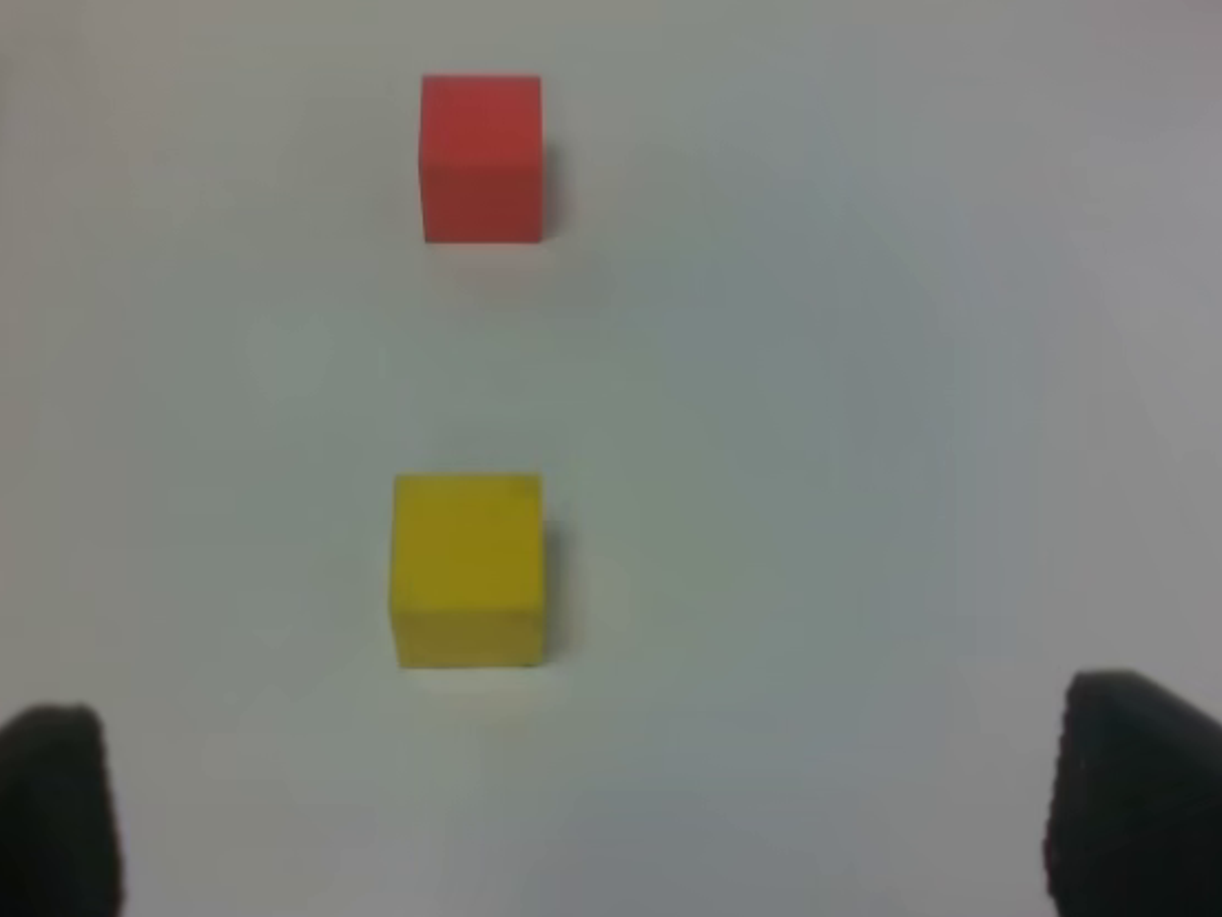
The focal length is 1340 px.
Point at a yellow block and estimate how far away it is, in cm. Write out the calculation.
Pixel: (470, 568)
Edge pixels: (469, 475), (469, 667)
Size in the image = 667 - 475 = 192 px
Physical size ~ 5.3 cm
Distance = focal length * physical size / size in the image = 1340 * 5.3 / 192 = 37.0 cm
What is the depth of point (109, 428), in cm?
41.8
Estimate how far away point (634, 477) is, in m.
0.41
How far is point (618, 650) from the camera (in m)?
0.38
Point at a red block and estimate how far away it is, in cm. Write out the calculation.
Pixel: (481, 153)
Edge pixels: (482, 76), (482, 242)
Size in the image = 242 - 76 = 166 px
Physical size ~ 5.5 cm
Distance = focal length * physical size / size in the image = 1340 * 5.5 / 166 = 44.4 cm
